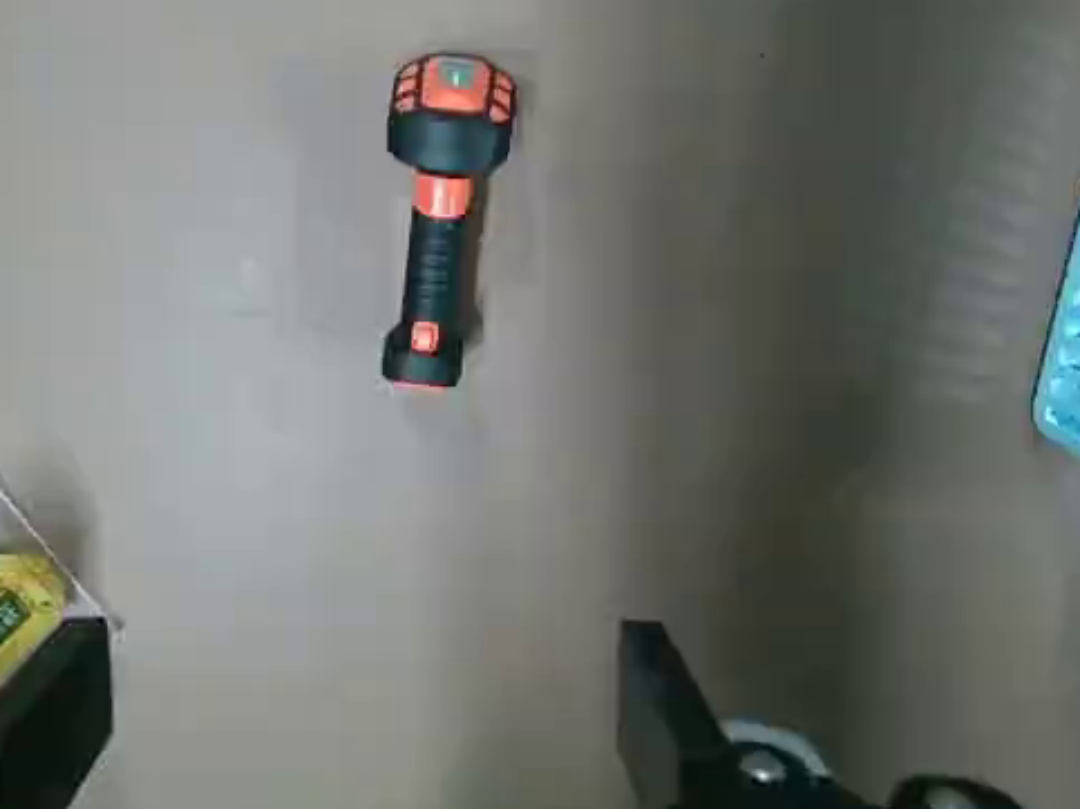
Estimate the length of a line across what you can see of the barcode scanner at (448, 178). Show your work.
True span ≈ 19.3 cm
Edges: (433, 388), (457, 53)
Span in the image = √((457 − 433)² + (388 − 53)²) = 336 px
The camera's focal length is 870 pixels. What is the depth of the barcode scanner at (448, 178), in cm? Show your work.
Depth = focal length × true span / span in the image = 870 × 19.3 / 336 = 50.0 cm
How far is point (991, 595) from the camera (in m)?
0.605
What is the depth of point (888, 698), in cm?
62.4
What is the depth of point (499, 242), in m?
0.559
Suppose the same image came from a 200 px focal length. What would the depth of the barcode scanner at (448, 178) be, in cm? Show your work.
Depth = focal length × true span / span in the image = 200 × 19.3 / 336 = 11.5 cm
